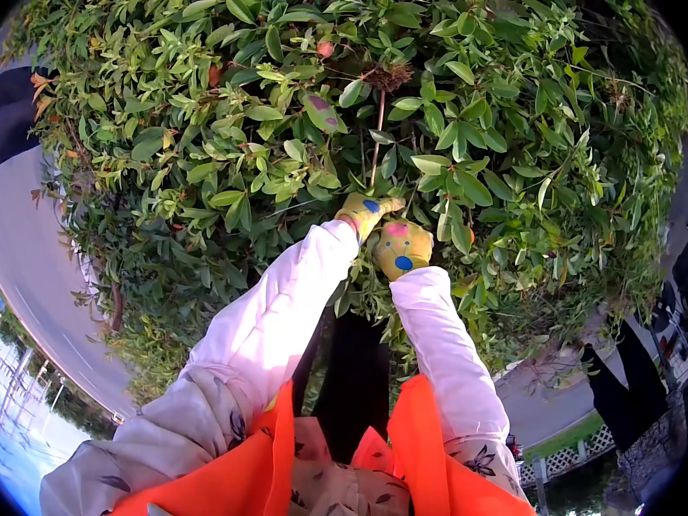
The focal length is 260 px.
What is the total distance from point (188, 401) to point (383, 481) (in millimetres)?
210

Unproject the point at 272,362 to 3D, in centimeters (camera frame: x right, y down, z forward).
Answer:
(-7.0, 10.3, 24.0)

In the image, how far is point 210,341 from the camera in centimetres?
22.0

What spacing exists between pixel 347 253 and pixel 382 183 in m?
0.158

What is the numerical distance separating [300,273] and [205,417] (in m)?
0.181

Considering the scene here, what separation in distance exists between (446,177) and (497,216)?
6.89 inches

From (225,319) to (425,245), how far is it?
291 mm

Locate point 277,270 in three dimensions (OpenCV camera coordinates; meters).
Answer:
(-0.075, 0.014, 0.295)

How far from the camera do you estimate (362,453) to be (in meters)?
0.343

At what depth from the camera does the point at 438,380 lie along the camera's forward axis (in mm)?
292

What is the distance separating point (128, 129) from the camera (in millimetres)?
282

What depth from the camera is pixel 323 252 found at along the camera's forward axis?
0.325 metres

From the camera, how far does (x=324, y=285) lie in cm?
32.4

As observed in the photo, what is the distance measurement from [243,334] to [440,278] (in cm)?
26.1

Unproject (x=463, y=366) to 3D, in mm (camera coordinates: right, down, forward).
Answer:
(149, 134, 284)

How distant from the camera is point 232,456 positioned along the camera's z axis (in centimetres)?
13.8

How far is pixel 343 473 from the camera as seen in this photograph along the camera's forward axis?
20.3 cm

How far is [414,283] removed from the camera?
343 millimetres

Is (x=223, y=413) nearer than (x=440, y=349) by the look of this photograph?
Yes
